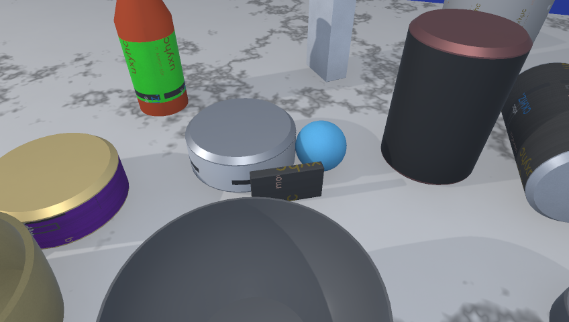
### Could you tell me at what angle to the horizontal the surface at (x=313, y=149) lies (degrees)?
61

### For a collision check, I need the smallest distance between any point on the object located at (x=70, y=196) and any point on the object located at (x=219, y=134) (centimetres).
4.7

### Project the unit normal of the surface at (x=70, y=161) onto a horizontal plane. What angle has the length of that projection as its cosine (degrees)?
90

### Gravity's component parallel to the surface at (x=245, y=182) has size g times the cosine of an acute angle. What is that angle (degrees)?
0

